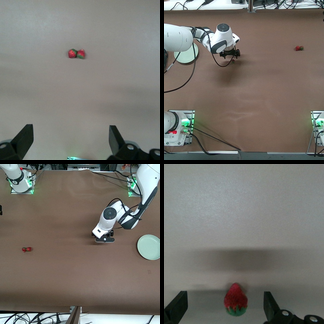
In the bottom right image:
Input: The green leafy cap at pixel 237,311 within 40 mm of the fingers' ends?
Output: Yes
